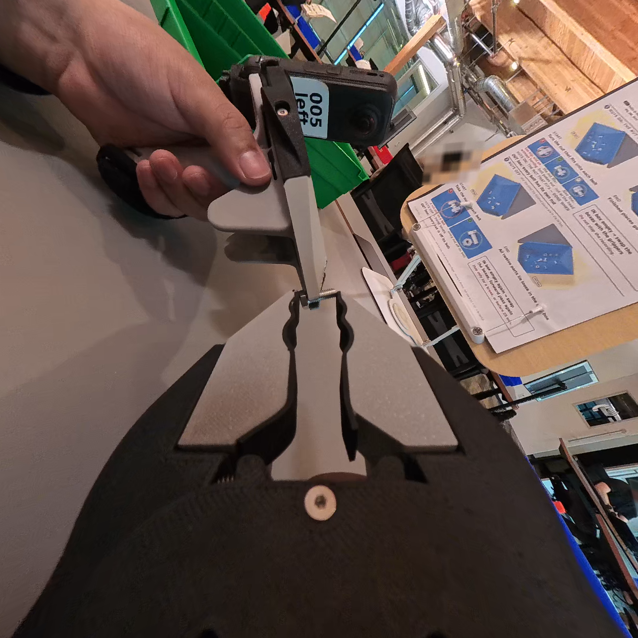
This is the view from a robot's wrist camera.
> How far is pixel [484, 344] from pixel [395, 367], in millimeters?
369 mm
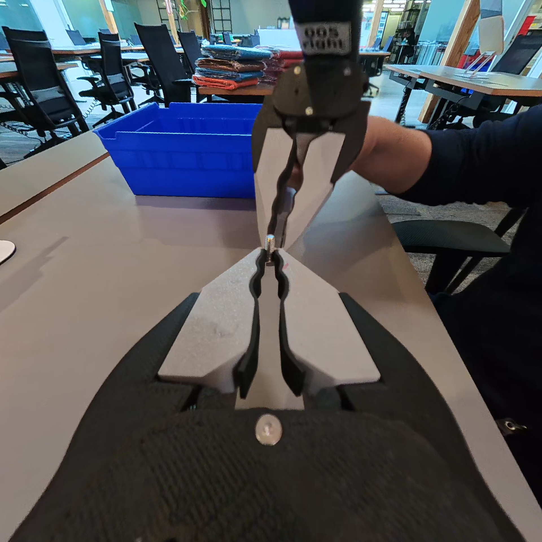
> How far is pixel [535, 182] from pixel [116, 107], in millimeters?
5010 mm
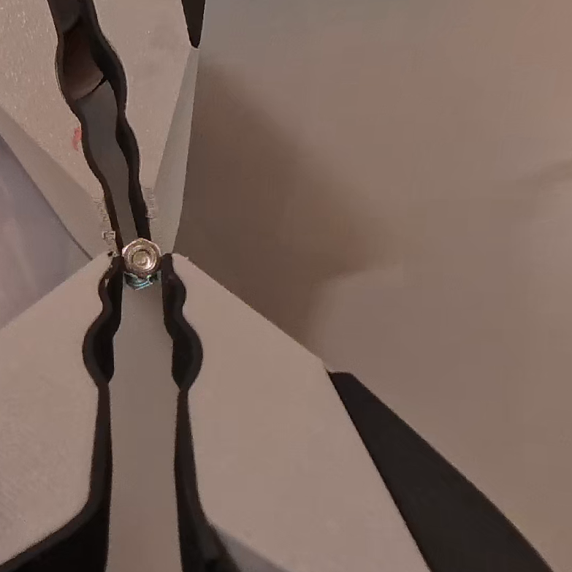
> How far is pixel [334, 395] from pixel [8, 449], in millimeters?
50 mm
